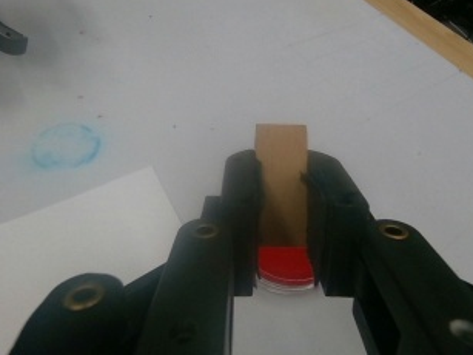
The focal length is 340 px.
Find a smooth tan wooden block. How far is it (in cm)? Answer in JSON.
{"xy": [281, 139], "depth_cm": 10.0}
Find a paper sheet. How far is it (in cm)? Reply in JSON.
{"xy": [107, 230], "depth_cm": 21.9}
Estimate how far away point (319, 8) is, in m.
0.405
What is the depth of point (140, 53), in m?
0.322
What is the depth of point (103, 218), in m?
0.223
